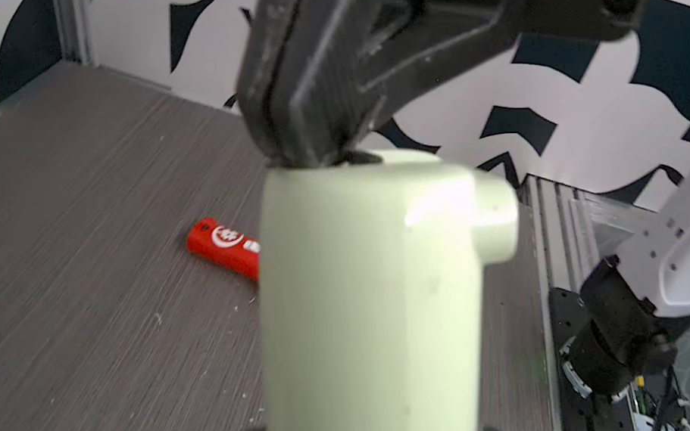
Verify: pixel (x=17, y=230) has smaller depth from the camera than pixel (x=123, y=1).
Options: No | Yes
Yes
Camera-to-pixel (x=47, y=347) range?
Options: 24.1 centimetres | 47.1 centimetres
47.1 centimetres
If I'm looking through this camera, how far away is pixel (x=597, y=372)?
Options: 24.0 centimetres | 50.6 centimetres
50.6 centimetres
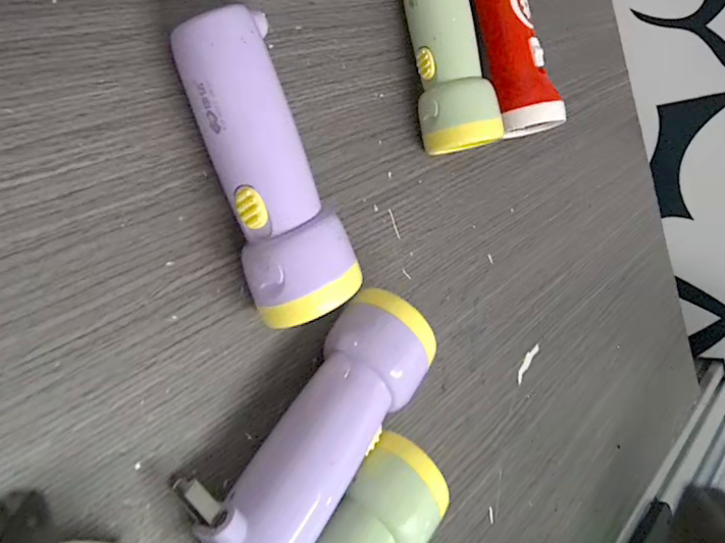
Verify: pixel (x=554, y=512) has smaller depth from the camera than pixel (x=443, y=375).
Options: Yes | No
No
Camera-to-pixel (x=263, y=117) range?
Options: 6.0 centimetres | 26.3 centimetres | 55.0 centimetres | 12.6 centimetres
26.3 centimetres
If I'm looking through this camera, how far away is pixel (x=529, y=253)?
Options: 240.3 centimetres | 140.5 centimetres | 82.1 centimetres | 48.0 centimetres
48.0 centimetres
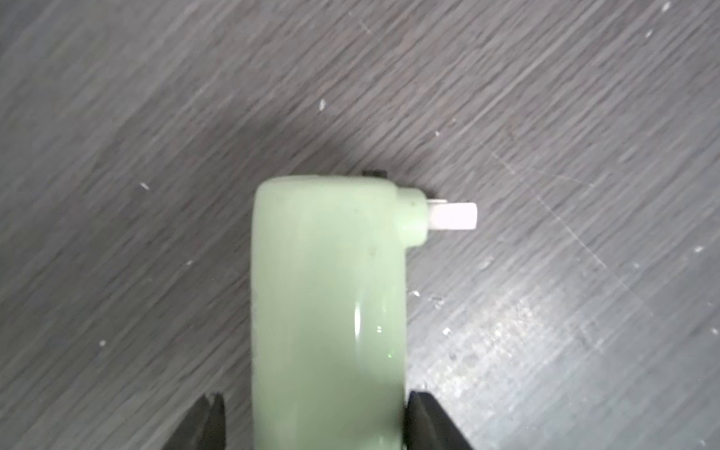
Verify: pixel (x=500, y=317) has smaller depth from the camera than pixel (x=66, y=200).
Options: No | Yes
No
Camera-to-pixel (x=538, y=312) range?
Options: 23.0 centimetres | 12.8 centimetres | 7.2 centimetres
12.8 centimetres
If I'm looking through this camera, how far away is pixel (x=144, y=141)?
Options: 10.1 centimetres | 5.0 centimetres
10.1 centimetres
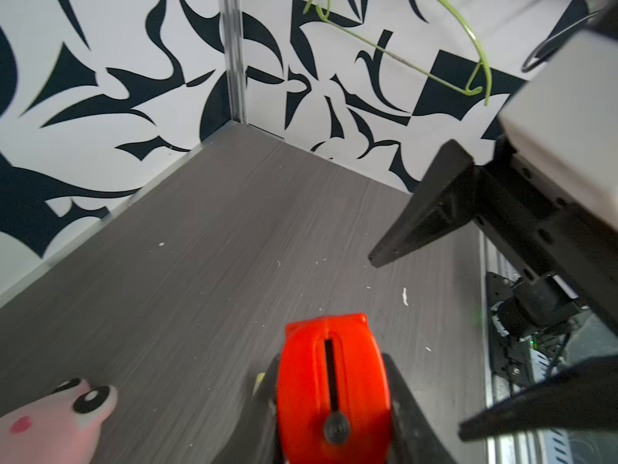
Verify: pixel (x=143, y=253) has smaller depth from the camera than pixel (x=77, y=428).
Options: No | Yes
No
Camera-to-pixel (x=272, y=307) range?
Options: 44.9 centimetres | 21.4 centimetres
44.9 centimetres
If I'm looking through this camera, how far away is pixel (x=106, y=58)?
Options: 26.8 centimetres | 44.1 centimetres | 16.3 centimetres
44.1 centimetres
